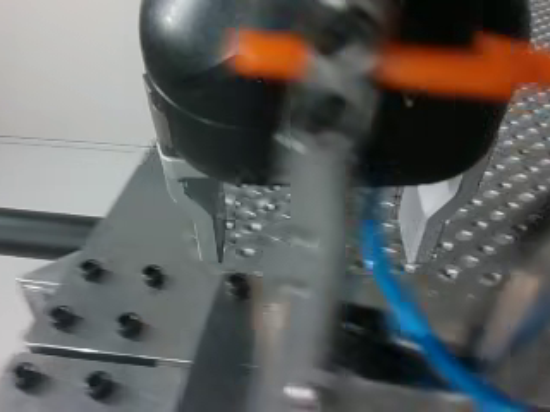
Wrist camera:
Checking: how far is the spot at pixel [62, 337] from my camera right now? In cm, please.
Approx. 22.1 centimetres.

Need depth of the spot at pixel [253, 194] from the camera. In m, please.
Approx. 0.304 metres.

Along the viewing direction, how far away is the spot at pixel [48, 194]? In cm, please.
Approx. 146.3 centimetres.

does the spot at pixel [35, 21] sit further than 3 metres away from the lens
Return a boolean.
False

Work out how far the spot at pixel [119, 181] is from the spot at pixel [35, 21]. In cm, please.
Approx. 47.6 centimetres.

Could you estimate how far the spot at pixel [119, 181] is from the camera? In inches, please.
Approx. 59.8 inches.

